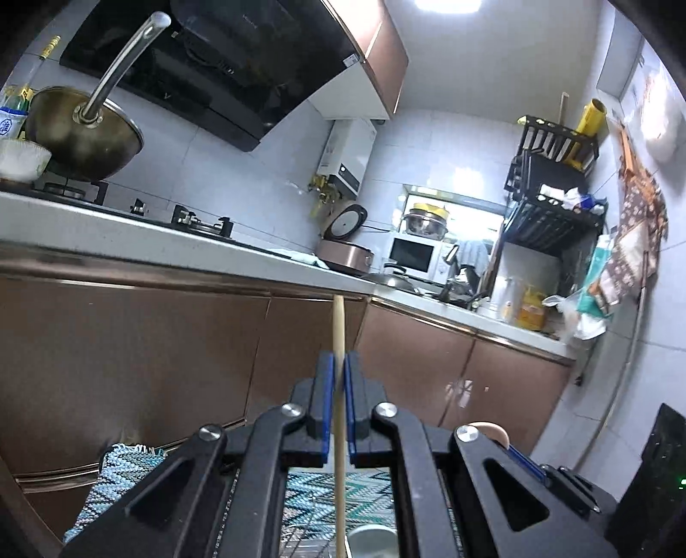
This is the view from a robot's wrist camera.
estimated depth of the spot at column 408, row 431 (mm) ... 69
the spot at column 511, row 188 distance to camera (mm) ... 1144
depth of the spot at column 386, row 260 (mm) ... 1601
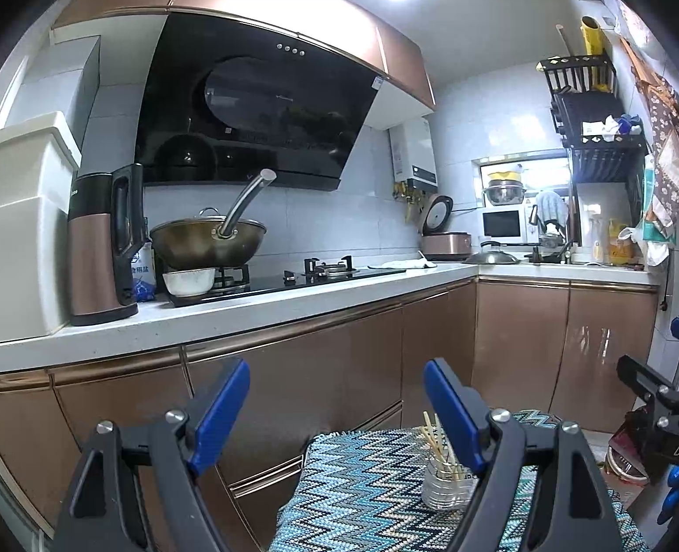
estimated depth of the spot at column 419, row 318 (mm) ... 797
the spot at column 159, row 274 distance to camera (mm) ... 623
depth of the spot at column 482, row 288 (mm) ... 1106
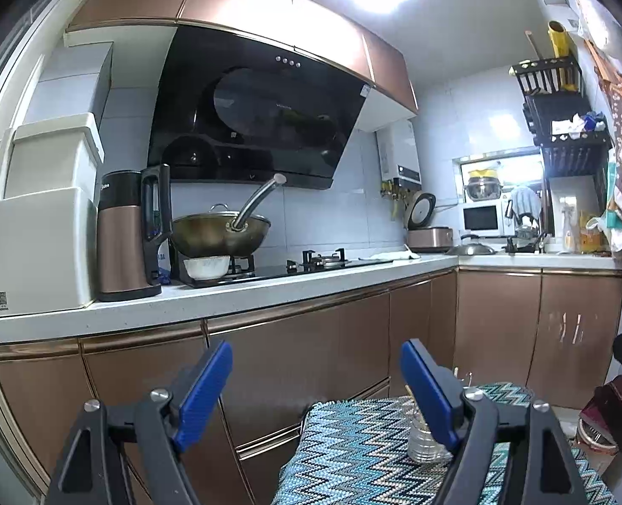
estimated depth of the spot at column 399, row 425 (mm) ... 470
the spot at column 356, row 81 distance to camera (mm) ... 985
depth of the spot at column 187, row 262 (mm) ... 540
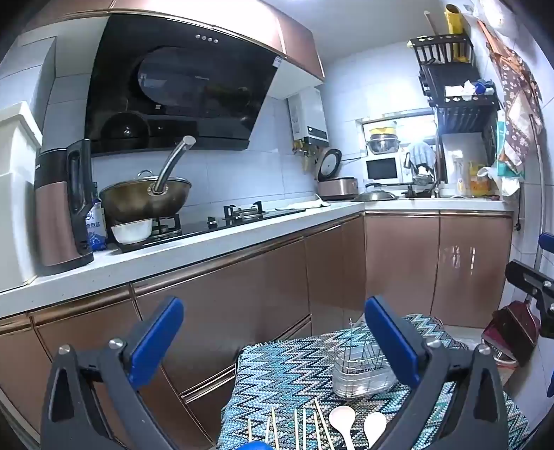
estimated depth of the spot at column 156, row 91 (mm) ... 568
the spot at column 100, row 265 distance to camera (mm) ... 308
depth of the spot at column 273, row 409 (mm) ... 326
